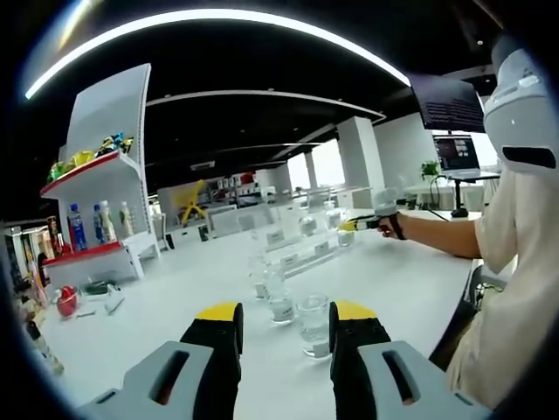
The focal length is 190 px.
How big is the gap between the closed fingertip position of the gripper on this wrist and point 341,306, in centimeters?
4.7

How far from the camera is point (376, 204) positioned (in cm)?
48.2

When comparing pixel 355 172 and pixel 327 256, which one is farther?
pixel 355 172

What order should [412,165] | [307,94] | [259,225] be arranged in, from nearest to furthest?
1. [259,225]
2. [307,94]
3. [412,165]

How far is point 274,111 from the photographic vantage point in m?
3.569

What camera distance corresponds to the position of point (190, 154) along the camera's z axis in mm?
4438

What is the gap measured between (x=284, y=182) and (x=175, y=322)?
5.818m

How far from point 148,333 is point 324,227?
586 millimetres

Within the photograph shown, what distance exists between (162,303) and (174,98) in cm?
289.7

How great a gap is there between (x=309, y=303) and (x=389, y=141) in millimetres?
5796

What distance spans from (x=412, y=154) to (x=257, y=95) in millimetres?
4206

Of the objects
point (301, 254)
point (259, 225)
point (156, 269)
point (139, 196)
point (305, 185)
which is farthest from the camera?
point (305, 185)

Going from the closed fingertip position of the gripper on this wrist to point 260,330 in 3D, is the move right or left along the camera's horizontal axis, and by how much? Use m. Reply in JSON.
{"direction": "left", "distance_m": 0.040}

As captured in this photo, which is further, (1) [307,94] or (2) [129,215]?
(1) [307,94]

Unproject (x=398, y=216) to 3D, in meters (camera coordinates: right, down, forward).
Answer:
(0.314, 0.008, 0.443)

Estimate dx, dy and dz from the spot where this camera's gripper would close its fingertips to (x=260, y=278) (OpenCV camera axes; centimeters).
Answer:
(-4.9, 8.5, 24.3)

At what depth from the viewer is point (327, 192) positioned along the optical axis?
311.6 cm

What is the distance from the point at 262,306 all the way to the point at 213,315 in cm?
29.4

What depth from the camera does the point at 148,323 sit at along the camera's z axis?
279 mm

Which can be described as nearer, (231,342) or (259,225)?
(231,342)

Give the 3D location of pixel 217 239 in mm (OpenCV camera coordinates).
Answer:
(-449, 171, 1168)

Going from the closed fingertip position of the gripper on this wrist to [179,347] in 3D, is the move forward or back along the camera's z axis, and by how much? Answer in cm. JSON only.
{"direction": "back", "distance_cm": 7.3}

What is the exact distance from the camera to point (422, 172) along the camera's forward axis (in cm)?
226.1

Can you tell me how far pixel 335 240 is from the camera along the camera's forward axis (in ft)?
1.855

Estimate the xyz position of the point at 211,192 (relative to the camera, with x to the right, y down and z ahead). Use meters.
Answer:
(-2.251, -0.658, 5.325)

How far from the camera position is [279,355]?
0.205 metres

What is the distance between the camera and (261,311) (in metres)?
0.331
